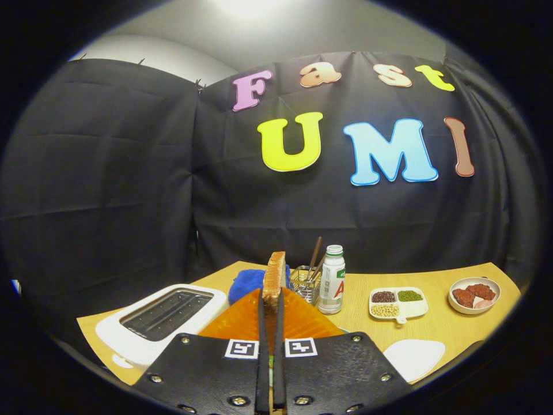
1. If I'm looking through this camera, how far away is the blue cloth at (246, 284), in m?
0.504 m
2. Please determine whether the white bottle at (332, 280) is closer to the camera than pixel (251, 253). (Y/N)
Y
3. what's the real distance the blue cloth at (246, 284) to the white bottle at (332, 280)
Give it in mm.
252 mm
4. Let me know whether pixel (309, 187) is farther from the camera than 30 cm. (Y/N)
Y
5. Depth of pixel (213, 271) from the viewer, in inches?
41.7 in
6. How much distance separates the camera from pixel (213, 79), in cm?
108.3 cm
